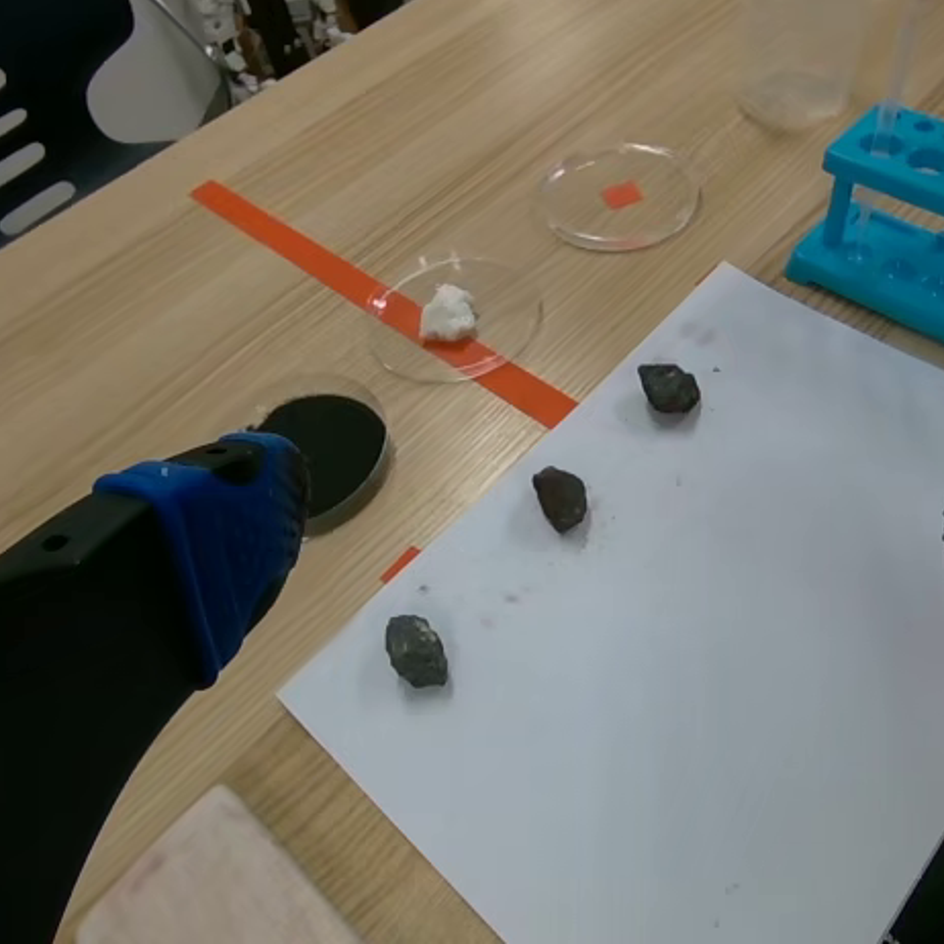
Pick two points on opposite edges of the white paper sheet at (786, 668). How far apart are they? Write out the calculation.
Real size ~ 21.2 cm
Opposite edges: (558, 429), (942, 831)
Apparent size = sqrt((942 - 558)**2 + (831 - 429)**2) = 556 px
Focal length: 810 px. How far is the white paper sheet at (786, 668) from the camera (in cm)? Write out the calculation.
Depth = focal length * real size / apparent size = 810 * 21.2 / 556 = 30.9 cm
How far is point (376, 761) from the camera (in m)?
0.290
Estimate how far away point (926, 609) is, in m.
0.299
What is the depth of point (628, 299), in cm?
41.6
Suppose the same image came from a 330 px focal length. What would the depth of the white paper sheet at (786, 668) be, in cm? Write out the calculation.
Depth = focal length * real size / apparent size = 330 * 21.2 / 556 = 12.6 cm
